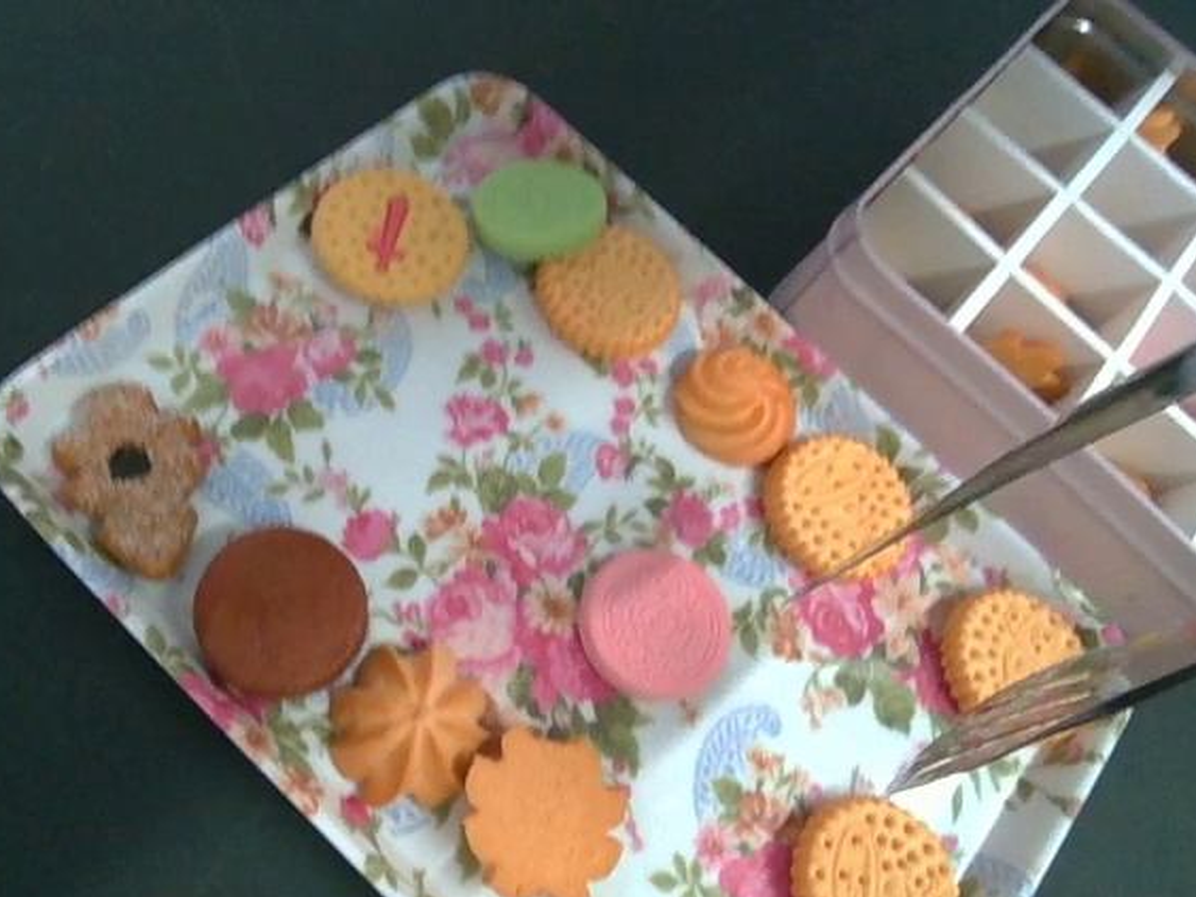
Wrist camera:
Query: How far back from the lens is the flower-patterned tray? Report lengths in centimeters.
Result: The flower-patterned tray sits about 28 cm away.
Query: How far do you reckon the flower-patterned tray at x=417, y=430 is from the round golden cookie at x=874, y=887? Report lengths in centimeters.
Result: roughly 18 cm
Query: Is the pink cookie at x=655, y=628's width under 2 cm?
Result: No.
